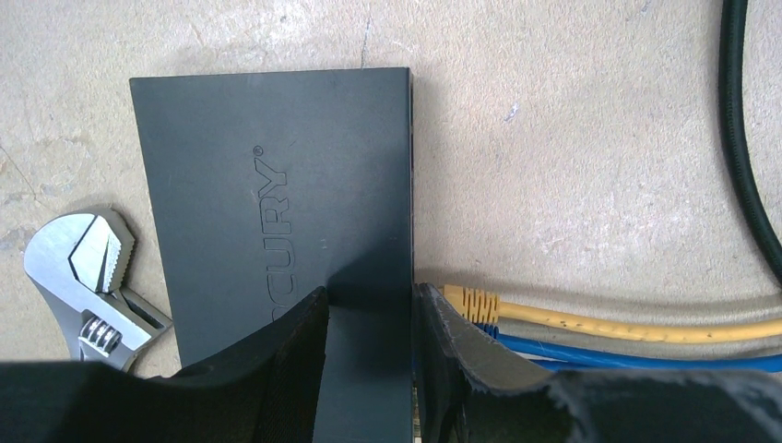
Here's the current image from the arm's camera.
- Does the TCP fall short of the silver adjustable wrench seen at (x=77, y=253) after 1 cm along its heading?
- Yes.
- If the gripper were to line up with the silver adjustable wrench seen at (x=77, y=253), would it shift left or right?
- Left.
